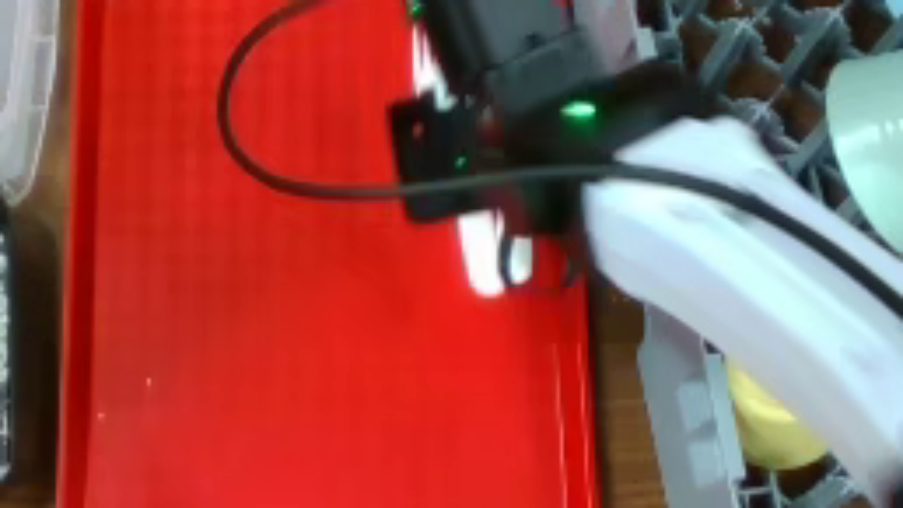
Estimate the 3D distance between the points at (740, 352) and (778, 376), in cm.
2.4
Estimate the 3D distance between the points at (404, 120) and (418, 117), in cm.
0.7
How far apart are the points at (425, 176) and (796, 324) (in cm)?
29.9
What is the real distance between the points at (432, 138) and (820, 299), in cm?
30.1
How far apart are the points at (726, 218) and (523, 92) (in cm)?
13.3
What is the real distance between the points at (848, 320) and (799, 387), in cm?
3.2
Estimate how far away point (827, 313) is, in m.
0.51
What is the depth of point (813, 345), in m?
0.51
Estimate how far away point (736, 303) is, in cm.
54.4
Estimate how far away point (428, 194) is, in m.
0.79
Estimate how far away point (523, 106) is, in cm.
66.3
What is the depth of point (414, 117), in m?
0.79
